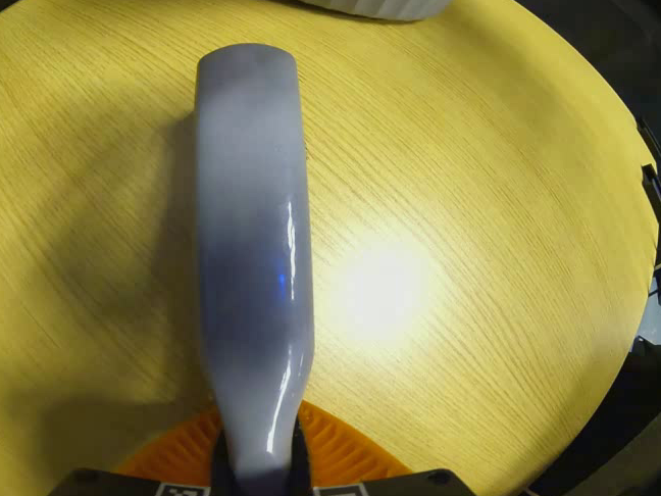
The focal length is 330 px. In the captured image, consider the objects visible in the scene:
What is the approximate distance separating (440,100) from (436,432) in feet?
0.815

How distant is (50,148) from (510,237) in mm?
292

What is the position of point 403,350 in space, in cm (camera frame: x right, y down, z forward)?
(4.4, 6.5, 17.5)

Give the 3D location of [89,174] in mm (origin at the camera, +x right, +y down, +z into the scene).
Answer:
(-122, -46, 131)

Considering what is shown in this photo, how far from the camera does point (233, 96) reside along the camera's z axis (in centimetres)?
8.5

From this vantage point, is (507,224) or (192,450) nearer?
(192,450)

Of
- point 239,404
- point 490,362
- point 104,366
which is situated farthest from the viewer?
point 490,362

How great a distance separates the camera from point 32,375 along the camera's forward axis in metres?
0.115

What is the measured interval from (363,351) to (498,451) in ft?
0.632

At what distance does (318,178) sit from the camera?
0.167 m

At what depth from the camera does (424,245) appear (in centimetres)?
18.1

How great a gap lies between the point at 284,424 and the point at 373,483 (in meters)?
0.034

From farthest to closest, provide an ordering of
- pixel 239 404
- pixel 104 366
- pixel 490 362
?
pixel 490 362, pixel 104 366, pixel 239 404

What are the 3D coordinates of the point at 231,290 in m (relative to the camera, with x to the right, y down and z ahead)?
(-0.026, 0.013, 0.082)

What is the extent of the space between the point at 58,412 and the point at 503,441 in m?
0.332

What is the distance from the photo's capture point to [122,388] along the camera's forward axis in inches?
5.22

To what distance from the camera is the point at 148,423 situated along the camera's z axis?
0.135m

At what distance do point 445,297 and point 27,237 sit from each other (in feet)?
0.795

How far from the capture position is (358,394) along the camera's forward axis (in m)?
0.166

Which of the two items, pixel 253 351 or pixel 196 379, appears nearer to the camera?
pixel 253 351

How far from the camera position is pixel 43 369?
118 millimetres

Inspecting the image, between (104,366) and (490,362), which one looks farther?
(490,362)

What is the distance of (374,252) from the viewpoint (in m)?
0.173
